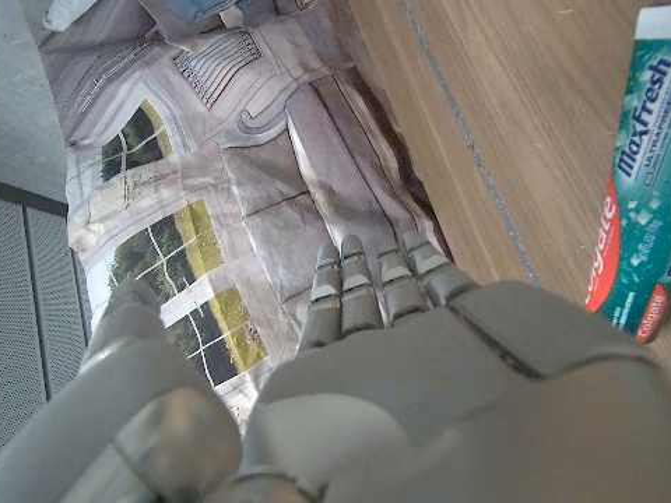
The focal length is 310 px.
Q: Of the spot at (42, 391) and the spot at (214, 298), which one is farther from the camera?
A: spot at (42, 391)
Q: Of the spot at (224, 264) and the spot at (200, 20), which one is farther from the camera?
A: spot at (200, 20)
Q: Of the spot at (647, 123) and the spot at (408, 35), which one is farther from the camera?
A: spot at (408, 35)
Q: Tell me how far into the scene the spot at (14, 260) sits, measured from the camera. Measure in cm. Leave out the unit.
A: 122.1
